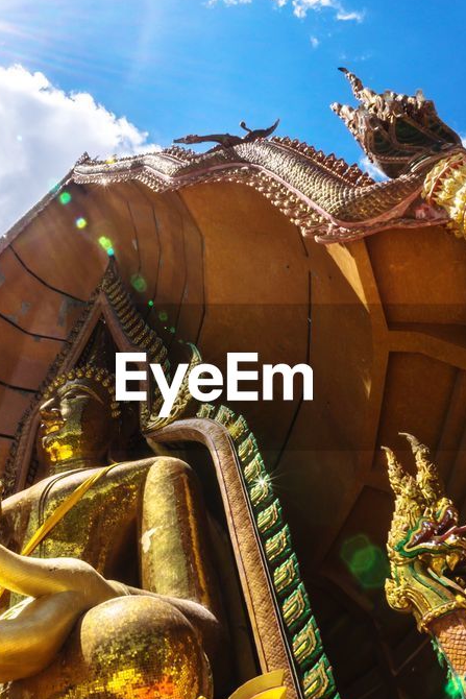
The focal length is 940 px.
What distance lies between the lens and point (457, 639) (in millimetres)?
3156

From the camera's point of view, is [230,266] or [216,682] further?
[230,266]

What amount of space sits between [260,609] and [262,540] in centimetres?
39

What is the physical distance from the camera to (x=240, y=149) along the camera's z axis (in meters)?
5.25

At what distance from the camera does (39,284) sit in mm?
7813

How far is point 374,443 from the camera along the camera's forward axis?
519 centimetres

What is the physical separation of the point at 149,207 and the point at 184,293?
0.69 m

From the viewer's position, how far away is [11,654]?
3.39 metres

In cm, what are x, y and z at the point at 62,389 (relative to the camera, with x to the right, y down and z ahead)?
(-113, 27, 615)

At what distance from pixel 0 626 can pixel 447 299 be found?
257 cm

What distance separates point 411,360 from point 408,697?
179cm

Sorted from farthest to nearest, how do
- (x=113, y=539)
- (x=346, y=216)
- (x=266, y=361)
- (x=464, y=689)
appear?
(x=266, y=361), (x=113, y=539), (x=346, y=216), (x=464, y=689)

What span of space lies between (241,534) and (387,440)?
1312mm

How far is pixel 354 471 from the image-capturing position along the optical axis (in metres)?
5.30

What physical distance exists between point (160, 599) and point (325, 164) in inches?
88.5

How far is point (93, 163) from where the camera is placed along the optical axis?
23.3 feet

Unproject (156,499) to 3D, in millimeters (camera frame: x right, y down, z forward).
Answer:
(-391, 767, 4762)

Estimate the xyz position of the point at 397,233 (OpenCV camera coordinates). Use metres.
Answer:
(0.79, -0.56, 4.55)

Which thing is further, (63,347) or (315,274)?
(63,347)

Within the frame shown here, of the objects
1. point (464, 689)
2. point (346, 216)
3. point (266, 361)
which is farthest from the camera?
point (266, 361)

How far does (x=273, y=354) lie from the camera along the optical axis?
610cm

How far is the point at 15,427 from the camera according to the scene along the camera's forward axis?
7.28 metres

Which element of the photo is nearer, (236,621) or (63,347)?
(236,621)
